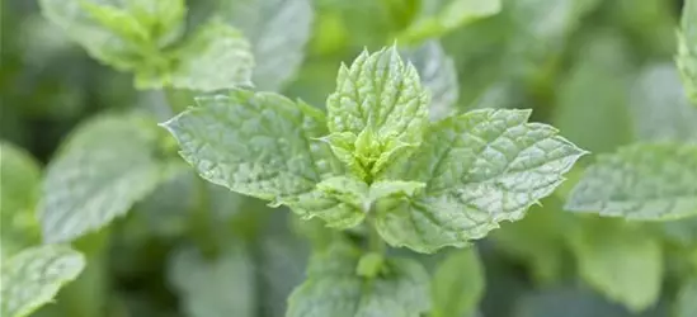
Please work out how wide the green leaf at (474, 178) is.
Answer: 23 millimeters
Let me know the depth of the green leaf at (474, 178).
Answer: 292 millimeters
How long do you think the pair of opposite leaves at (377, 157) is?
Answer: 78 millimeters
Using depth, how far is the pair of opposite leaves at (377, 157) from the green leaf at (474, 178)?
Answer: 19 millimeters
